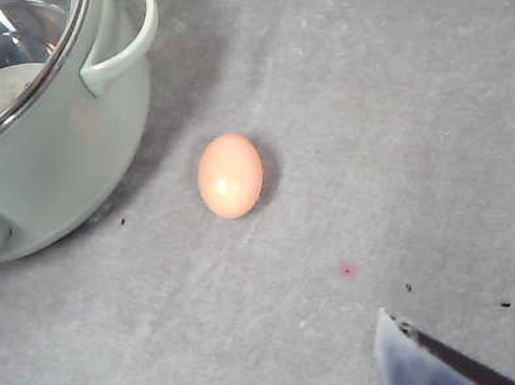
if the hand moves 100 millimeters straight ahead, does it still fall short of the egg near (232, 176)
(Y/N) Y.
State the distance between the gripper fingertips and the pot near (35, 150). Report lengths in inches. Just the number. 8.5
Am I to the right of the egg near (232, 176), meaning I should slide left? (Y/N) N.
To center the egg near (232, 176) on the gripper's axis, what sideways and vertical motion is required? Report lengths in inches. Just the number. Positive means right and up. 1.1, -1.6
